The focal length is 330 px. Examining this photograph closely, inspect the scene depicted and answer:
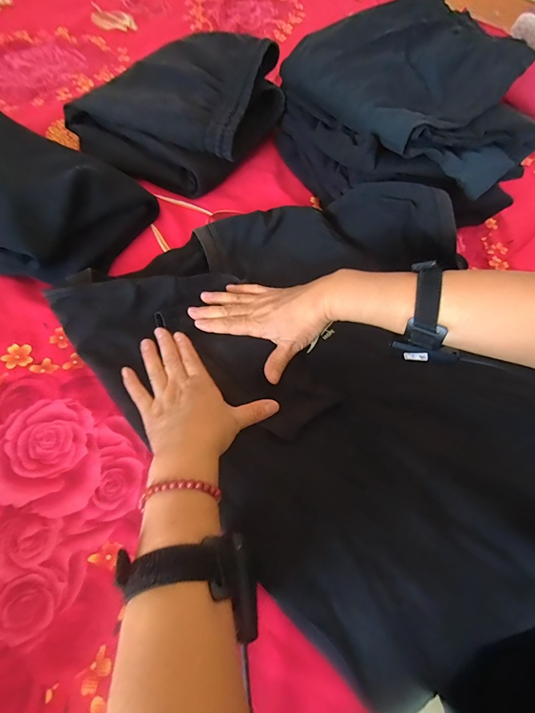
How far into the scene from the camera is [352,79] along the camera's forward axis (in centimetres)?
45.1

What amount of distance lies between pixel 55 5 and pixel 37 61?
29.3 centimetres

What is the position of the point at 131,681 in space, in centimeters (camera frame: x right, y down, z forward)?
(-6.5, 15.6, 15.9)

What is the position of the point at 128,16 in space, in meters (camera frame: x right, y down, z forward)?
(-0.352, -0.861, 0.840)

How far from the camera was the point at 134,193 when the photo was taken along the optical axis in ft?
1.48

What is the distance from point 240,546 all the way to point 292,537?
5.3cm

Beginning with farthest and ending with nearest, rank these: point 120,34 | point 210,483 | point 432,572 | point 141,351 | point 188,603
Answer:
point 120,34
point 141,351
point 432,572
point 210,483
point 188,603

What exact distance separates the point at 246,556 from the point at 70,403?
0.23 m

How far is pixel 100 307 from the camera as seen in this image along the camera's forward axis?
362 millimetres

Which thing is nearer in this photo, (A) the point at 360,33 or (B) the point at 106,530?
(B) the point at 106,530

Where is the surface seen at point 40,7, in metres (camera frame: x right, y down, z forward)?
(-0.571, -0.878, 0.832)

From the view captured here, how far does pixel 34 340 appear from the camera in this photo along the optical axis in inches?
14.97

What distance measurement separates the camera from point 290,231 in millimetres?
465

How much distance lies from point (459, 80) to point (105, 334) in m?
0.55

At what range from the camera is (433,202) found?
41.7cm

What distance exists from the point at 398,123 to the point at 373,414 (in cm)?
36.1

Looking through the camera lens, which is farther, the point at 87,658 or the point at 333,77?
the point at 333,77

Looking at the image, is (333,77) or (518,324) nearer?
(518,324)

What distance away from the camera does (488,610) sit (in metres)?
0.27

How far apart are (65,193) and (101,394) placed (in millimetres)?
246

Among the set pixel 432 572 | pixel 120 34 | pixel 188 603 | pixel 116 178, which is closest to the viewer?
pixel 188 603

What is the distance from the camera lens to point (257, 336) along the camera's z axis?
0.39m

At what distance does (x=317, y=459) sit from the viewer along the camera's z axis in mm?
333
